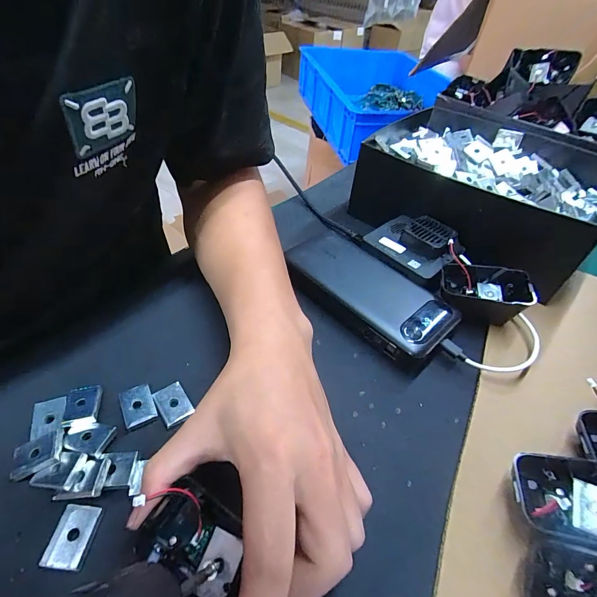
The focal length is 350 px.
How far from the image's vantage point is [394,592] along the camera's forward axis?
18.0 centimetres

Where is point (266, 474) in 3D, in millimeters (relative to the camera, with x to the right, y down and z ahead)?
(-15, 78, 152)

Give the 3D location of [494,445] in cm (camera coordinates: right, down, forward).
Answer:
(13.1, 10.0, 23.7)

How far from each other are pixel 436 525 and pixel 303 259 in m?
0.230

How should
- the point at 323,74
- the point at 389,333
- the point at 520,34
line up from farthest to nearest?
the point at 323,74, the point at 520,34, the point at 389,333

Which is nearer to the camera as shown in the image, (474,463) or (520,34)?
(474,463)

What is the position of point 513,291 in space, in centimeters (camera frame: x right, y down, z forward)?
(18.3, -0.5, 30.6)

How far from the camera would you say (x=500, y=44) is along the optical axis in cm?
58.9

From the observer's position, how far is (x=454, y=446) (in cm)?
23.7

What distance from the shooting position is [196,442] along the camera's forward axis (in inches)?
7.19

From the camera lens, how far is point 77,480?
19.4cm

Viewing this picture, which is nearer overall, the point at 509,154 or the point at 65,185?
the point at 65,185

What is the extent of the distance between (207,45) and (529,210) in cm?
29.0

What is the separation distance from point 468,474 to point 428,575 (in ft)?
0.218

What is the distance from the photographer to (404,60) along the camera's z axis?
1329 mm

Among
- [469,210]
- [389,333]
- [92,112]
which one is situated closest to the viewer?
[92,112]

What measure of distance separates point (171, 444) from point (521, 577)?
0.200 m

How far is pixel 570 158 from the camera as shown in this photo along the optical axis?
426mm

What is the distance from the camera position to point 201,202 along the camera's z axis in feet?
1.086

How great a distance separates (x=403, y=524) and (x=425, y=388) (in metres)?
0.098

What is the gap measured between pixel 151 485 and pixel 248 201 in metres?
0.221

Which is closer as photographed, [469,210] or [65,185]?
[65,185]

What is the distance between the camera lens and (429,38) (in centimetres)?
122.4
